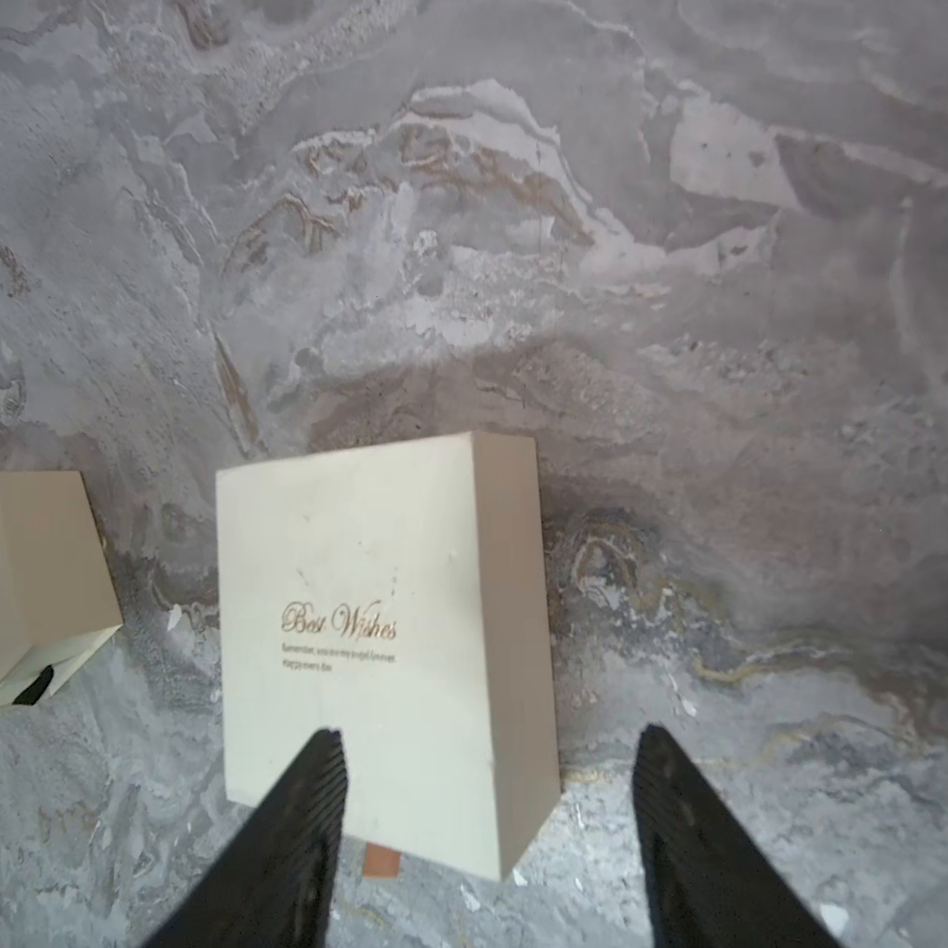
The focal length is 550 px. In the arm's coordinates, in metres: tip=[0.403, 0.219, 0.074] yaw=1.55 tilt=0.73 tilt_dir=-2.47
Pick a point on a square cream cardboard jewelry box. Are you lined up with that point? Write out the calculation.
Square cream cardboard jewelry box: at (379, 548)
Where the gripper would land, going straight down: (608, 667)
Error right in the image ≈ -0.048 m
Error up in the image ≈ 0.030 m
Image right, in the arm's axes = (cos(yaw), sin(yaw)) = (cos(1.55), sin(1.55)) = (0.021, 1.000)
Image up, in the arm's axes = (-sin(yaw), cos(yaw)) = (-1.000, 0.021)
Move = error right × image right + error up × image up = -0.048 × (0.021, 1.000) + 0.030 × (-1.000, 0.021) = (-0.031, -0.047) m
Goal = tip + move = (0.403, 0.219) + (-0.031, -0.047) = (0.372, 0.172) m
Length of the move = √((-0.031)² + (-0.047)²) = 0.056 m
Lined up (within 0.02 m)? 0.056 ≥ 0.02, so no
